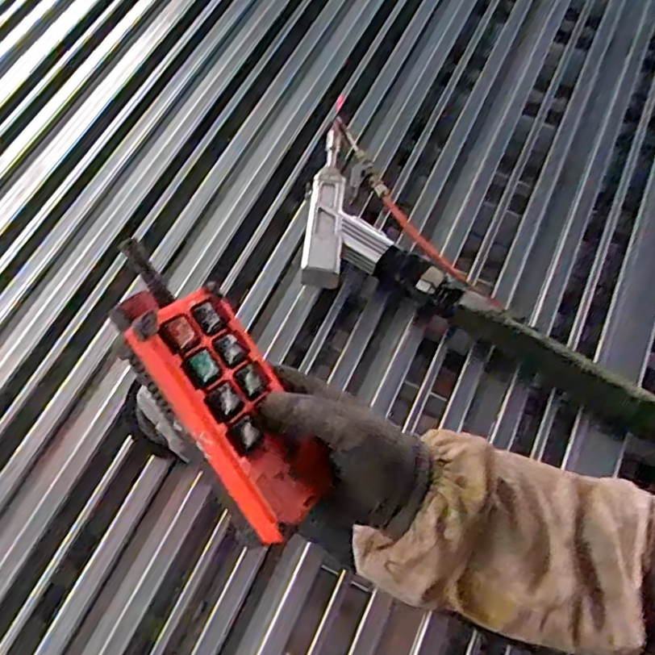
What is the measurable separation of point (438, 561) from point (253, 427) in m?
0.149

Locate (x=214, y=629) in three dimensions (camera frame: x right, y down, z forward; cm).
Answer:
(-10.2, 27.5, 53.9)

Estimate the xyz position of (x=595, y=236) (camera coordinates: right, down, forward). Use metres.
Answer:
(0.341, -0.115, 0.754)

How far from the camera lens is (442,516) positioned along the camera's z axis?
1.270 feet

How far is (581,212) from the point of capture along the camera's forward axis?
709mm

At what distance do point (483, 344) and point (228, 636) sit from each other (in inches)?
14.65

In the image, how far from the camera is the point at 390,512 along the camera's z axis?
1.299 feet

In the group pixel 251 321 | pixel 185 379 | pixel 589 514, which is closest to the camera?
pixel 185 379

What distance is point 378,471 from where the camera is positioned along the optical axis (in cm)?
38.3

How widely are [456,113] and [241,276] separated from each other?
1.251ft

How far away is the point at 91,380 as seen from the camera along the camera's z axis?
0.571 m

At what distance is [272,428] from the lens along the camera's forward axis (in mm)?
375

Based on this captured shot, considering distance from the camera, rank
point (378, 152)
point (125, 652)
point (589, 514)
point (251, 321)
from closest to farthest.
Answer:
point (589, 514) → point (125, 652) → point (251, 321) → point (378, 152)

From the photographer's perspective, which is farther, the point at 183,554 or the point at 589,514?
the point at 183,554

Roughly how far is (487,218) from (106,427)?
1.852ft

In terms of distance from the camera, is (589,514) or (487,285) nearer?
(589,514)

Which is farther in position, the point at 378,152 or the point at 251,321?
the point at 378,152

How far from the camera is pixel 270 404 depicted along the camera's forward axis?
1.228 ft

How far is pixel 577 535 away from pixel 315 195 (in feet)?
1.387

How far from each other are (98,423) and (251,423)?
275 mm

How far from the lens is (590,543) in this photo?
40.2 centimetres

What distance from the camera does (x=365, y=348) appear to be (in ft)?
2.232

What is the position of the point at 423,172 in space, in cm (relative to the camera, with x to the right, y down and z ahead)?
(14.8, -23.8, 90.8)
